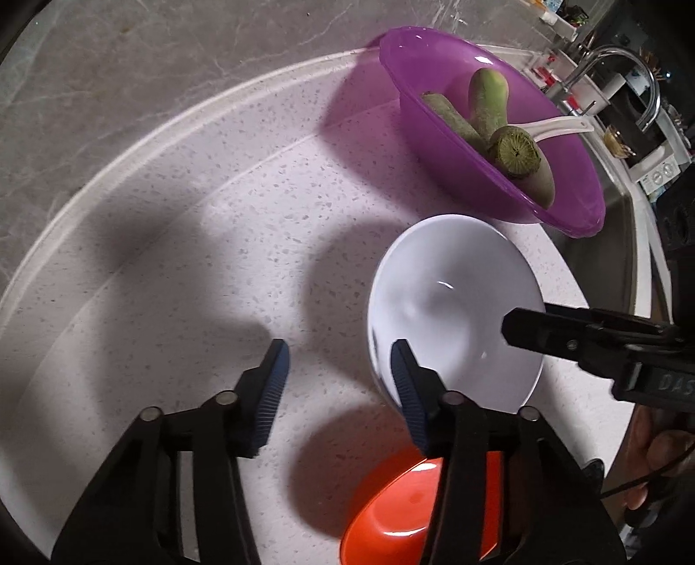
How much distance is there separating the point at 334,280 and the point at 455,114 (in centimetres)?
15.3

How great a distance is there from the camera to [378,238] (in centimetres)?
17.6

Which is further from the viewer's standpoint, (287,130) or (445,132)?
(287,130)

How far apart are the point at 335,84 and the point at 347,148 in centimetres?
5.3

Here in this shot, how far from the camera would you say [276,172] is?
6.67 inches

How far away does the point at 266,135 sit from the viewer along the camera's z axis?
0.482ft

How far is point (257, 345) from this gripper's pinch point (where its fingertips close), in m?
0.048

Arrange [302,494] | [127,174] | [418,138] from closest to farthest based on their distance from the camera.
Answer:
[127,174]
[302,494]
[418,138]

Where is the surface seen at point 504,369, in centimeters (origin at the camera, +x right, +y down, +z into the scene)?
(10.1, 5.4, 13.4)

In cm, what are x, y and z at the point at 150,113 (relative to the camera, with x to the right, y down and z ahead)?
(-8.6, -7.6, 8.1)

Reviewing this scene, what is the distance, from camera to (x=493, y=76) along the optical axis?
0.532ft

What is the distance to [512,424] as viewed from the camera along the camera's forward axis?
0.061 meters

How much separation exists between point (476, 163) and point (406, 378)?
0.104 metres

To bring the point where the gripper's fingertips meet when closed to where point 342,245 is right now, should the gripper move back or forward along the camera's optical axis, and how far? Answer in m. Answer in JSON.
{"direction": "forward", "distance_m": 0.038}

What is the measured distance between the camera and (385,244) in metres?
0.176

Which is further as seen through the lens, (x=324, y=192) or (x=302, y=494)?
(x=324, y=192)

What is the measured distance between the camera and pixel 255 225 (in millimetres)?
159

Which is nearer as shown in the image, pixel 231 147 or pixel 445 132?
pixel 445 132

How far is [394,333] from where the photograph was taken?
15.3 cm

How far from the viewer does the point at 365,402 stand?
0.487ft

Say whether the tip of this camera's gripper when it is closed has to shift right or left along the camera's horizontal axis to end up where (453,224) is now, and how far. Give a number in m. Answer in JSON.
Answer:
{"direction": "right", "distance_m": 0.064}

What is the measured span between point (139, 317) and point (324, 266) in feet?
0.399

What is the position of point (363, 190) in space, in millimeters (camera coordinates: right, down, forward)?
(17, -64, 182)

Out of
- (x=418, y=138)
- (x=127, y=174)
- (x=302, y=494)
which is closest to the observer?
(x=127, y=174)

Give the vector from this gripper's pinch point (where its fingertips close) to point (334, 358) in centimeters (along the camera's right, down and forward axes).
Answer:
(-0.2, 1.1, 2.0)

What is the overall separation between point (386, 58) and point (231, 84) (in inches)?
3.61

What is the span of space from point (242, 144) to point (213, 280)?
83mm
